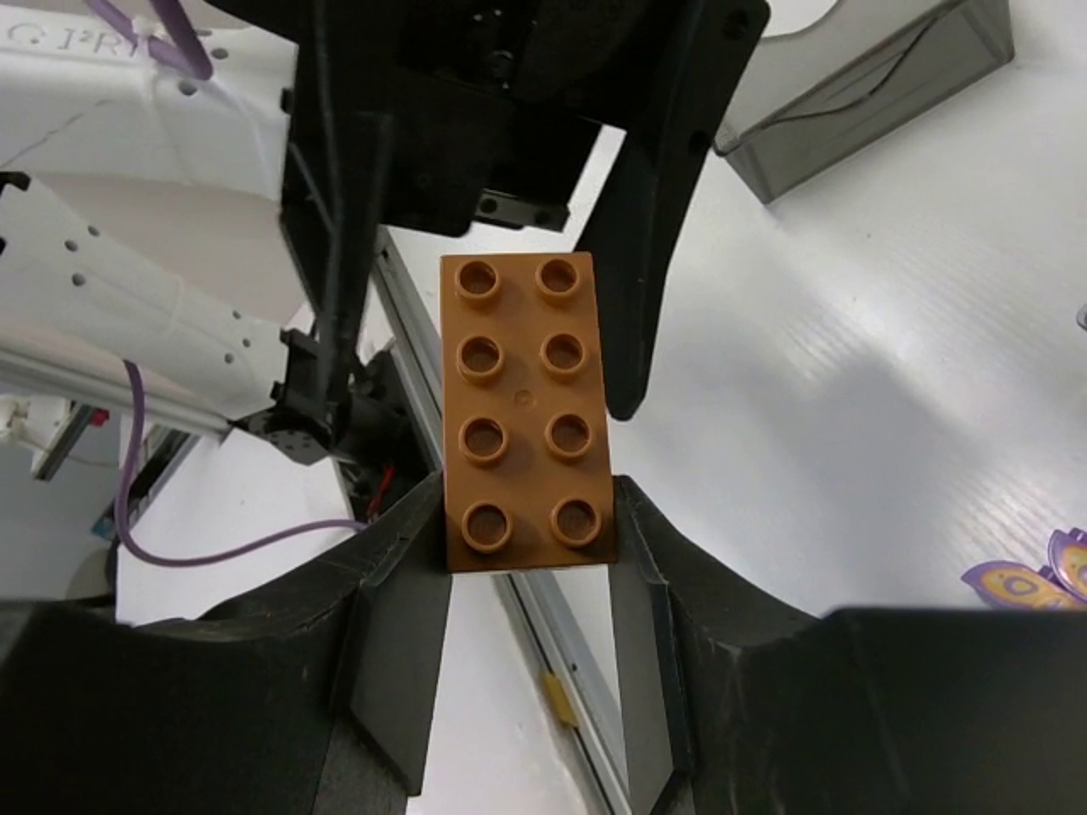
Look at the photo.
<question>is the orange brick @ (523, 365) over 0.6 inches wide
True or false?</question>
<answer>True.</answer>
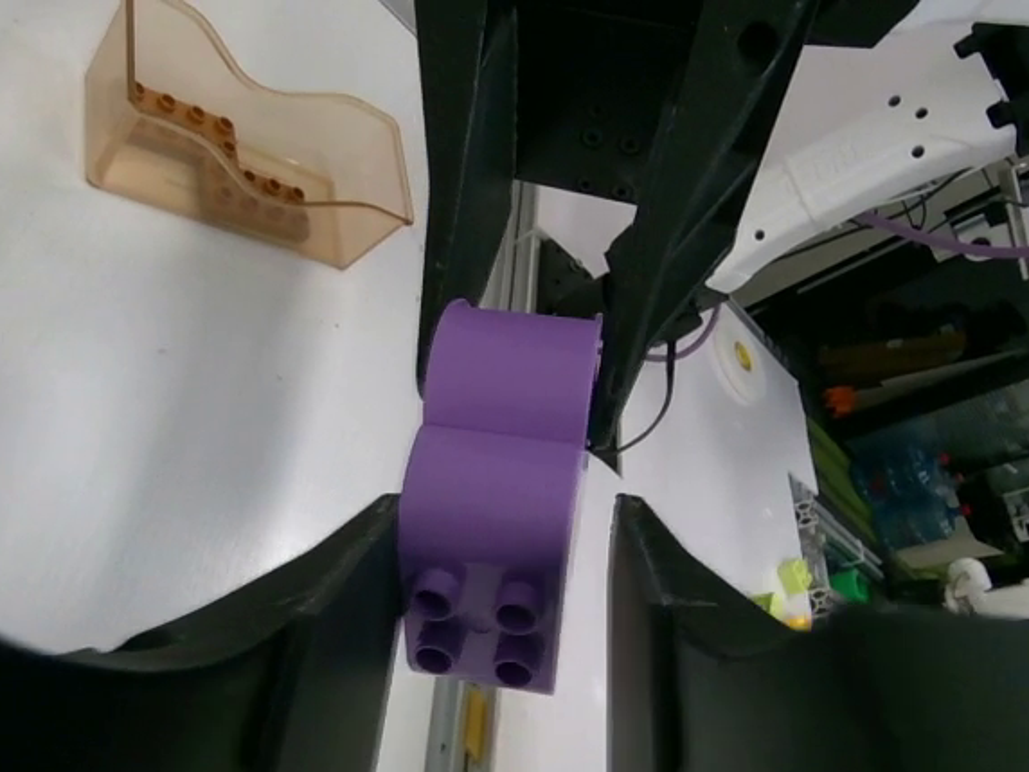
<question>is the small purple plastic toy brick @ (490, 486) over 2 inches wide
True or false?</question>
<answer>False.</answer>
